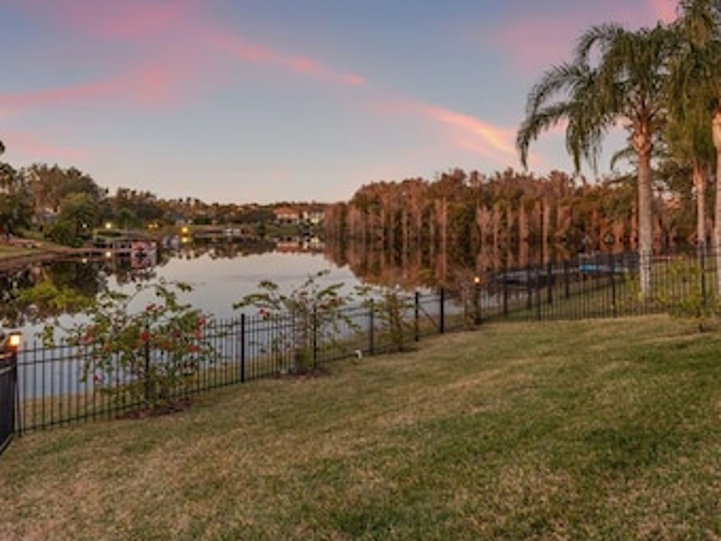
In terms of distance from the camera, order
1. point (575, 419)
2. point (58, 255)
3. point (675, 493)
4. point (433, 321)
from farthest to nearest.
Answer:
point (58, 255) → point (433, 321) → point (575, 419) → point (675, 493)

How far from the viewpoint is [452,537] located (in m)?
4.24

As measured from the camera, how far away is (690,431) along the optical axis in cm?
553

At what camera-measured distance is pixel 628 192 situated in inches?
2501

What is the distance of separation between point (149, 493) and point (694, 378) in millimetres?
5472

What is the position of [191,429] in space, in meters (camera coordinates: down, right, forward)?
(2.02, -2.17, 8.62)

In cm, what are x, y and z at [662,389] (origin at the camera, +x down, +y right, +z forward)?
(115, 296, 697)

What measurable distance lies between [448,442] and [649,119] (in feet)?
56.1

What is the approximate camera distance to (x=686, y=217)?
58.9 m

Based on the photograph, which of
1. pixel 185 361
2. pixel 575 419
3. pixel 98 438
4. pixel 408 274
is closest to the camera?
pixel 575 419

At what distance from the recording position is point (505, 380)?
29.3ft

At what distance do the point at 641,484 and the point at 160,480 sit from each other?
4076 millimetres

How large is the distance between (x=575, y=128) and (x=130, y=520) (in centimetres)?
1866

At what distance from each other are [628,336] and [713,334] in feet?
6.14

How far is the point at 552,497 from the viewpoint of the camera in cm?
465

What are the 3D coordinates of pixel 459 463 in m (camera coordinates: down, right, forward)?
(1.53, 0.77, 5.57)

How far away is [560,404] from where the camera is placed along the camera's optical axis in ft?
23.2

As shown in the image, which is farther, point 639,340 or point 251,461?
point 639,340

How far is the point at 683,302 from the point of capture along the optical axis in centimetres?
1122

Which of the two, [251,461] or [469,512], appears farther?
[251,461]

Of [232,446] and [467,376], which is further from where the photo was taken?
[467,376]

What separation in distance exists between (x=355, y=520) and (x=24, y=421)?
8.50 metres

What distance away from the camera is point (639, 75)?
761 inches
